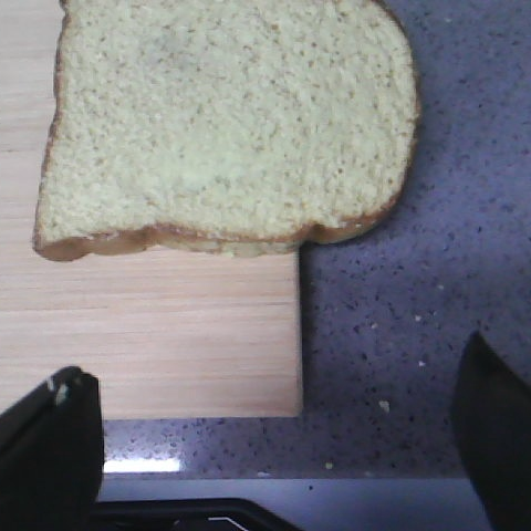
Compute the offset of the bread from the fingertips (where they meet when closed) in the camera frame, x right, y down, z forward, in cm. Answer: (-1.1, -7.9, 8.9)
